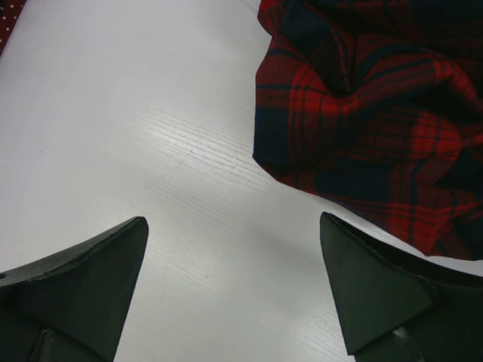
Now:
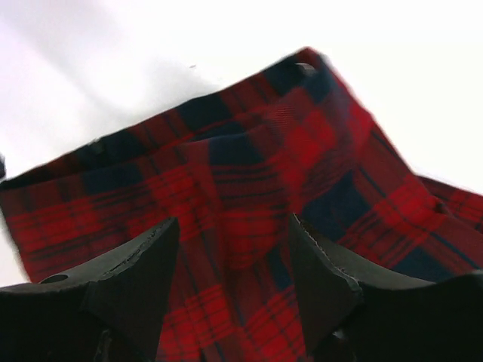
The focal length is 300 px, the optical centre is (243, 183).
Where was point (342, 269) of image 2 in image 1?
on the gripper
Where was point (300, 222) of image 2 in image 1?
on the gripper
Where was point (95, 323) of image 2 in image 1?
on the gripper
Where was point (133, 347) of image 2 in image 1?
on the gripper
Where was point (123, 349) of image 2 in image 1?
on the gripper
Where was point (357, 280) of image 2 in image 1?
on the gripper
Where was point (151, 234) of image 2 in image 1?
on the gripper
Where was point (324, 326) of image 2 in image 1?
on the gripper
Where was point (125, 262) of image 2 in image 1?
on the gripper
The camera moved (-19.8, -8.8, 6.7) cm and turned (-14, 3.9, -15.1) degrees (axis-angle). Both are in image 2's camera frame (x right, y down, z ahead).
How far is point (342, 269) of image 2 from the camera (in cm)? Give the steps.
Same point in image 1: it moves with the camera, so can't triangulate
Estimated depth ≈ 7.9 cm
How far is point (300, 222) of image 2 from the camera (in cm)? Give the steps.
Same point in image 1: it moves with the camera, so can't triangulate
Estimated depth ≈ 12.8 cm
